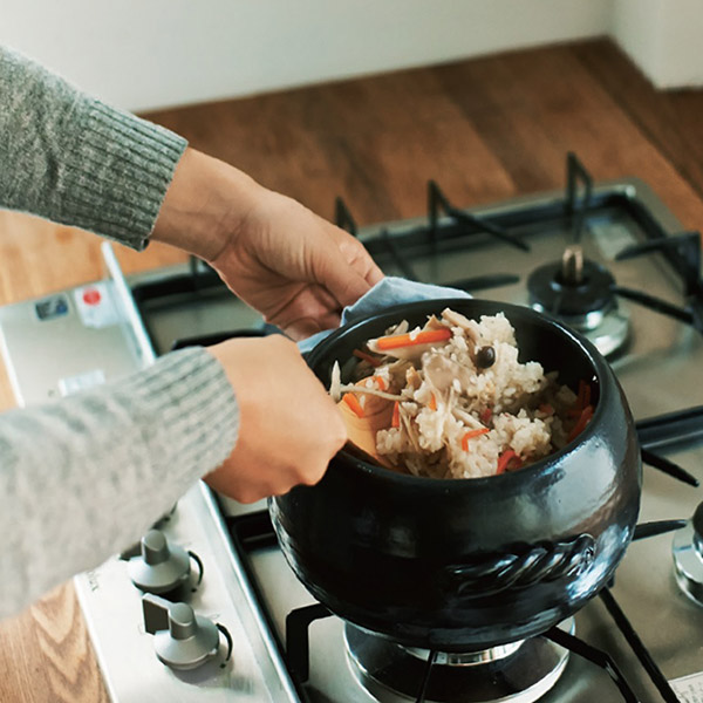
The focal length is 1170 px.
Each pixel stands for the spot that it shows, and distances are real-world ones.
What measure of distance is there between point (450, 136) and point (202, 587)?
32.5 inches

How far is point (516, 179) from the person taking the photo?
1.46m

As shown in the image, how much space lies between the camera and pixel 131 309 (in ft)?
3.88

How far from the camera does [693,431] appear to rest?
1.01m

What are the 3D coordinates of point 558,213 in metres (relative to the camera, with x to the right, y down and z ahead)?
(0.23, -0.15, 1.31)

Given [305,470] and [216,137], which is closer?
[305,470]

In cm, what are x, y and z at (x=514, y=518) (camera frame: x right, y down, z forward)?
(9, 10, 67)

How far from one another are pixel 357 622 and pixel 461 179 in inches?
32.7

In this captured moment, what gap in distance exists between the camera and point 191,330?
47.1 inches

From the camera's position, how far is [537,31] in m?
1.70

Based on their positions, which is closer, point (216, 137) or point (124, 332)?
point (124, 332)

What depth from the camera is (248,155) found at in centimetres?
154

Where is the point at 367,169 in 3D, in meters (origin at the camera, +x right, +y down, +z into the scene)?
(0.02, -0.23, 1.49)

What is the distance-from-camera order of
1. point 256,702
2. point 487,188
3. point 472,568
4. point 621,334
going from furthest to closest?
1. point 487,188
2. point 621,334
3. point 256,702
4. point 472,568

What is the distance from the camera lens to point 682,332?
3.73 ft

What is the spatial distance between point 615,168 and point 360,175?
0.32 m

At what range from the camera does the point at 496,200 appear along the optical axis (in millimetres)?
1395

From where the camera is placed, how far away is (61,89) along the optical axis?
890 mm

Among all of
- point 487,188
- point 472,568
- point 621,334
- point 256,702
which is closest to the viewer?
point 472,568

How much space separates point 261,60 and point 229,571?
0.94 meters

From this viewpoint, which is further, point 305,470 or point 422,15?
point 422,15

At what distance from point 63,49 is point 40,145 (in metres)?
0.74

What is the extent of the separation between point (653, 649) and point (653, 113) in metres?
0.91
